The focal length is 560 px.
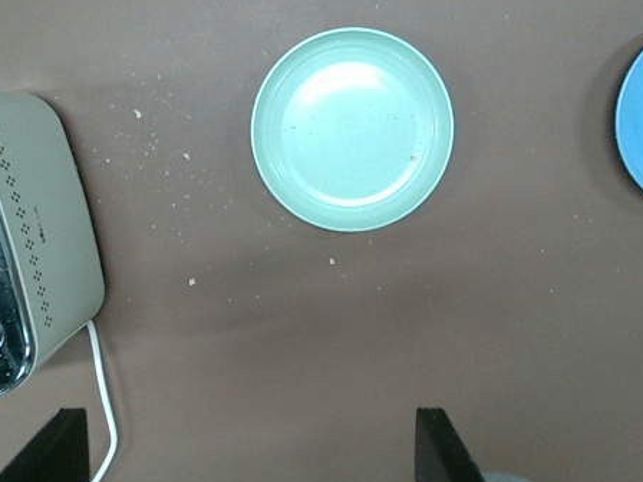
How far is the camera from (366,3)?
1.761 feet

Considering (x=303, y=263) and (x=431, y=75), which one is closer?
(x=431, y=75)

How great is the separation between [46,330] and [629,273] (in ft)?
1.882

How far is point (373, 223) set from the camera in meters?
0.570

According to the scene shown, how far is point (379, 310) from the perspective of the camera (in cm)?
60.8

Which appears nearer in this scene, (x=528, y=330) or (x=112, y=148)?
(x=112, y=148)

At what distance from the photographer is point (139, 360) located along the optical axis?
61.3 cm

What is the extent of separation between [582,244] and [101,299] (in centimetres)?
50.7

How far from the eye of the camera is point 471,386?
0.631m

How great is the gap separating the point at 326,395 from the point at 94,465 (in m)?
0.282

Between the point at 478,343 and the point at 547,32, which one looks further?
the point at 478,343

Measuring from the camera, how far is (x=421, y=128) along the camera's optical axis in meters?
0.559

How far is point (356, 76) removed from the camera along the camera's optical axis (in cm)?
54.7

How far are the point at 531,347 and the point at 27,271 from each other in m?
0.507

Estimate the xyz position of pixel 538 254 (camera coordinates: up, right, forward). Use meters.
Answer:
(-0.014, 0.228, 0.599)

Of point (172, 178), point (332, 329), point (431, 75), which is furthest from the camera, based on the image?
point (332, 329)

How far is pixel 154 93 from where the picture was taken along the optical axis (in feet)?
1.802

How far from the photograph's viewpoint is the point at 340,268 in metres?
0.597

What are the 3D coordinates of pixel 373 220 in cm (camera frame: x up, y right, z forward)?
(2.2, 5.3, 57.0)

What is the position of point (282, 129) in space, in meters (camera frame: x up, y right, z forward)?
(0.113, -0.040, 0.556)

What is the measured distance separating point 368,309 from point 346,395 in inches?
4.04

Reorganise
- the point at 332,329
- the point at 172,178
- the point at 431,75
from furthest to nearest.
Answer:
the point at 332,329 → the point at 172,178 → the point at 431,75
